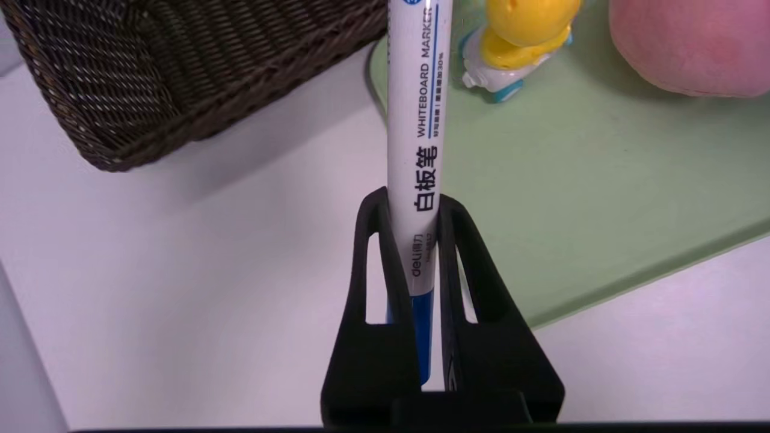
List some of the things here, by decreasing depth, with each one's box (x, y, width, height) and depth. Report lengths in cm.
- brown wicker basket: [0, 0, 387, 171], 33.6 cm
- green tray: [443, 1, 327, 325], 30.4 cm
- pink peach: [609, 0, 161, 97], 22.8 cm
- yellow toy figurine: [460, 0, 121, 103], 22.8 cm

